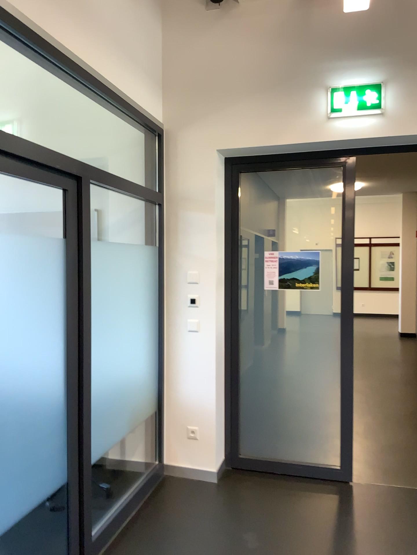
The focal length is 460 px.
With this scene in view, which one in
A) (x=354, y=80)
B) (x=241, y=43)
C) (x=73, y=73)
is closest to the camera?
(x=73, y=73)

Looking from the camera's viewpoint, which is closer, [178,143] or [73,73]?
[73,73]

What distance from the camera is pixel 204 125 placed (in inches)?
134

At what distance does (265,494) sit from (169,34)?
3.38m

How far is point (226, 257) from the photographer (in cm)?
345

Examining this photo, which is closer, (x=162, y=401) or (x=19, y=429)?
(x=19, y=429)

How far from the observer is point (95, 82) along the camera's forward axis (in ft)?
8.17

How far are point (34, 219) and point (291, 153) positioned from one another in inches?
83.1

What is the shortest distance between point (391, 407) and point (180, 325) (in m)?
2.75

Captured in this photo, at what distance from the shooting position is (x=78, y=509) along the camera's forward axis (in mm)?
2387

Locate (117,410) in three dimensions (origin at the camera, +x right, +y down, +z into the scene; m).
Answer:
(-0.55, 0.85, 2.84)

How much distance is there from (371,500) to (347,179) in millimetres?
2223

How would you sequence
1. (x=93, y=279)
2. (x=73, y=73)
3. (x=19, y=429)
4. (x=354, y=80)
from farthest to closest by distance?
(x=354, y=80) > (x=93, y=279) > (x=73, y=73) > (x=19, y=429)

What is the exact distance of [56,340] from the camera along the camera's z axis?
224 cm

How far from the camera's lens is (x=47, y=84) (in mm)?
3771

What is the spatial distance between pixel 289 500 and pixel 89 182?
7.95ft

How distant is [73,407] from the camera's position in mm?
2369

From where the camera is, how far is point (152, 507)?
121 inches

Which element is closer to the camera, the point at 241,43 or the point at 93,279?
the point at 93,279

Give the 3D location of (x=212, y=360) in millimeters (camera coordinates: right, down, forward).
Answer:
(39, 657, 3439)

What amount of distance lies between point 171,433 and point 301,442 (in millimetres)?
1011

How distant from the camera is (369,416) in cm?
465

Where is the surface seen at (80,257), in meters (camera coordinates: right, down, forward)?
(-0.65, -0.07, 2.36)
